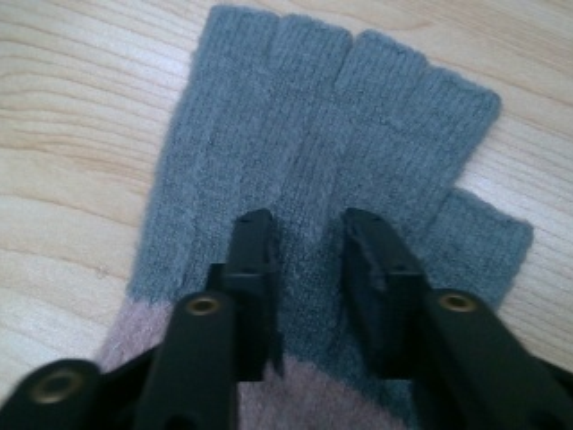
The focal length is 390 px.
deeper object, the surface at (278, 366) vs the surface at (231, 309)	The surface at (278, 366).
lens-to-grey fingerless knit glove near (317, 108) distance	106 millimeters.
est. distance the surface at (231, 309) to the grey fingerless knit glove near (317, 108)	63 millimeters.
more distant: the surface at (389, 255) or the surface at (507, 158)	The surface at (507, 158).
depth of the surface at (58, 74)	129 millimeters.
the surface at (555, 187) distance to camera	120 millimeters.
